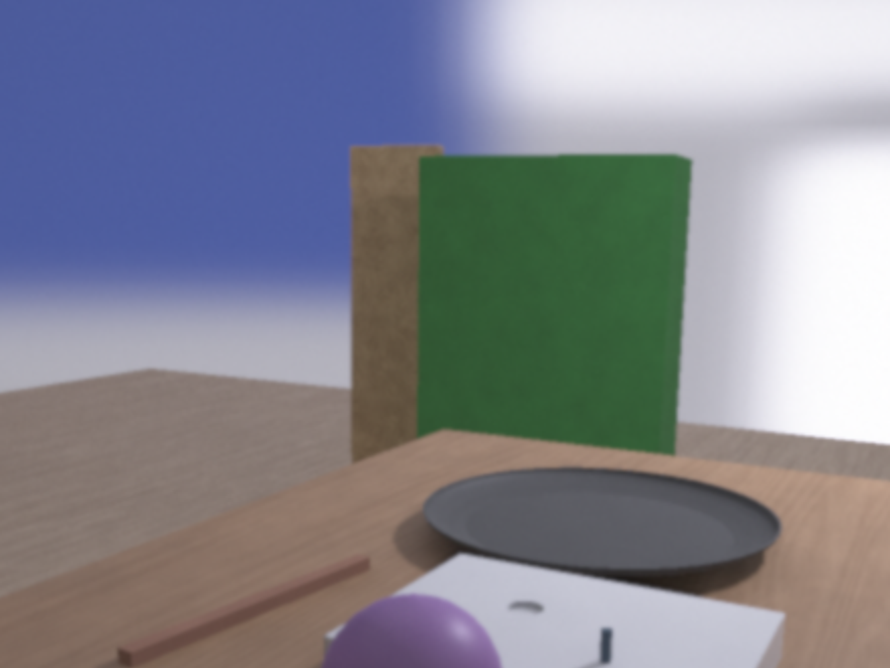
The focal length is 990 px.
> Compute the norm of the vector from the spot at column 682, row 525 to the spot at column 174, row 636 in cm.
roughly 34.2 cm
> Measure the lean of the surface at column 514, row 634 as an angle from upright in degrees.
roughly 90°
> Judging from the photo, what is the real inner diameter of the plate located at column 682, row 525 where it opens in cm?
roughly 22.8 cm
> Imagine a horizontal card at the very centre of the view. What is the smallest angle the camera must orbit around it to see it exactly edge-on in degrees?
roughly 6°
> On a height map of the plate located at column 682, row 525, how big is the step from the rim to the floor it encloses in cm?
roughly 1.3 cm
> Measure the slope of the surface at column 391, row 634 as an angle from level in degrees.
roughly 34°
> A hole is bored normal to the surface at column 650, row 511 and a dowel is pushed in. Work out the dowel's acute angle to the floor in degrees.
roughly 90°
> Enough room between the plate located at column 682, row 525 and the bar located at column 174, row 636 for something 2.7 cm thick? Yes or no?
yes
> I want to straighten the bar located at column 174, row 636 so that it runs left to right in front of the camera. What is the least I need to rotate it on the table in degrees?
roughly 54°
